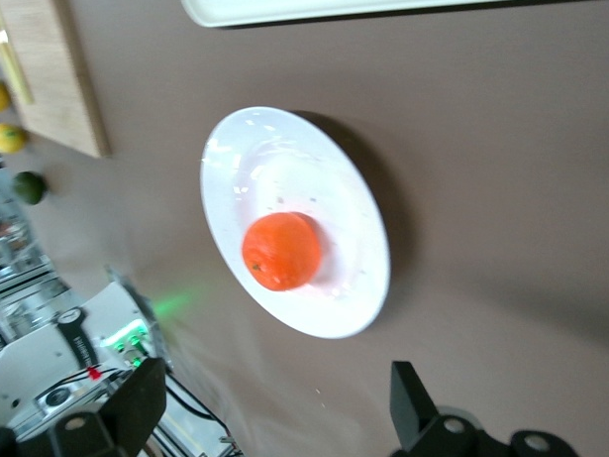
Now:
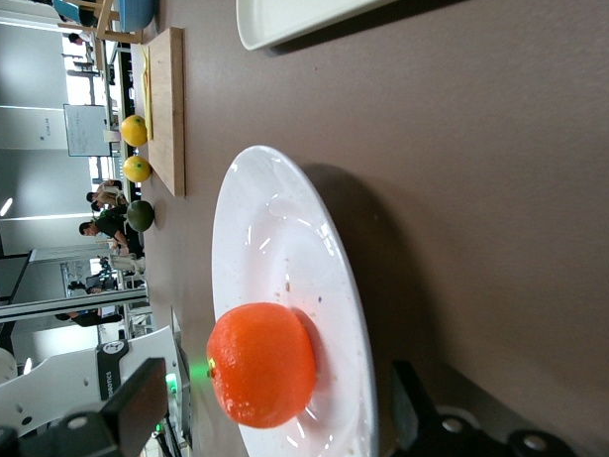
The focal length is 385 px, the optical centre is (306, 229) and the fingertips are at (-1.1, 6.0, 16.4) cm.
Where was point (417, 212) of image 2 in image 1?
[376, 133]
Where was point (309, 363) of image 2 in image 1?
[314, 241]
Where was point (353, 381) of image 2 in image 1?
[351, 240]
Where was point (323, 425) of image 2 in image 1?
[329, 275]
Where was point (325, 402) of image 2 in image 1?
[328, 261]
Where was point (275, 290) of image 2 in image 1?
[267, 206]
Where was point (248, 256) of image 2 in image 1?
[238, 188]
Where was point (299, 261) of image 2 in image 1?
[288, 180]
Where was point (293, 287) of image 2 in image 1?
[286, 199]
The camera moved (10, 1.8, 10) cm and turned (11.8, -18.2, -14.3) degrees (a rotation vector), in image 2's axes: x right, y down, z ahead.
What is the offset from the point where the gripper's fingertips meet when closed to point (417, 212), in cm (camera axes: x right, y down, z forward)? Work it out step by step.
In image 1: (376, 133)
Lens distortion: small
Corrected for the turn = (376, 133) rotated by (-11.8, 18.2, 14.3) degrees = (525, 246)
Parallax in x = 525 - 417 = 108 px
Pixels from centre = 525 - 306 = 219 px
Depth = (focal length * move right - pixels from centre * move ahead) / parallax = (385 * 10 - 219 * 10) / 108 = (3850 - 2190) / 108 = 1660 / 108 = 15.4 cm
Right of the camera = (x - centre x) * depth / focal length = (417 - 306) * 15.4 / 385 = 4.4 cm
Down from the camera = (y - centre y) * depth / focal length = (212 - 229) * 15.4 / 385 = -0.7 cm
From the fingertips = (right, down, depth) - fingertips = (4.4, -0.7, 15.4) - (-1.1, 6.0, 16.4) = (5.5, -6.7, -1.0) cm
Between the fingers? no
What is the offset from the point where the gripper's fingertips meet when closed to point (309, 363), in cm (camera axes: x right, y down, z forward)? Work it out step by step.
In image 1: (314, 241)
Lens distortion: small
Corrected for the turn = (314, 241) rotated by (-11.8, 18.2, 14.3) degrees = (429, 343)
Parallax in x = 429 - 309 = 120 px
Pixels from centre = 429 - 306 = 123 px
Depth = (focal length * move right - pixels from centre * move ahead) / parallax = (385 * 10 - 123 * 10) / 120 = (3850 - 1230) / 120 = 2620 / 120 = 21.8 cm
Right of the camera = (x - centre x) * depth / focal length = (309 - 306) * 21.8 / 385 = 0.2 cm
Down from the camera = (y - centre y) * depth / focal length = (363 - 229) * 21.8 / 385 = 7.6 cm
From the fingertips = (right, down, depth) - fingertips = (0.2, 7.6, 21.8) - (-1.1, 6.0, 16.4) = (1.3, 1.6, 5.4) cm
Between the fingers? no
